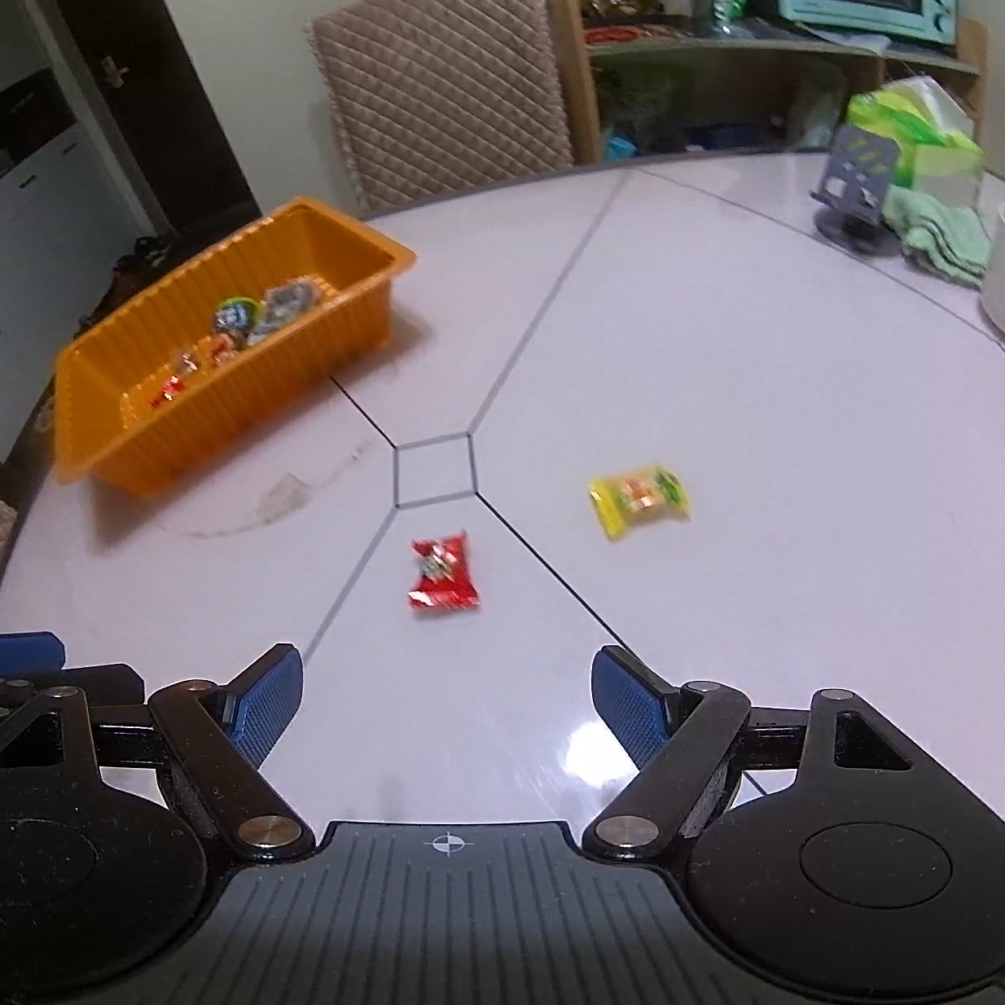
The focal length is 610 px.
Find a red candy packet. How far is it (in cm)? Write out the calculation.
Position in the image: (446, 587)
Edges: (433, 541), (445, 610)
Span in pixels = sqrt((445 - 433)^2 + (610 - 541)^2) = 70 px
Actual span: about 3.3 cm
Depth = focal length * actual span / span in pixels = 610 * 3.3 / 70 = 28.8 cm
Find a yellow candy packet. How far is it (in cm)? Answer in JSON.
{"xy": [632, 499], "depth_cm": 28.5}
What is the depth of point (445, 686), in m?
0.27
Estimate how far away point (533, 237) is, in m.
0.48
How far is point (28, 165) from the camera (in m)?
1.83
